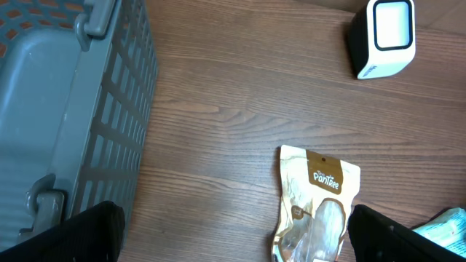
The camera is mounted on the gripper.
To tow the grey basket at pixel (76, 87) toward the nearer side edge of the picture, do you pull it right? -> No
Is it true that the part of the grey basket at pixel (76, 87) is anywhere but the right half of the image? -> Yes
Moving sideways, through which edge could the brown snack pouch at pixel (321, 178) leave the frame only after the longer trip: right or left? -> Left
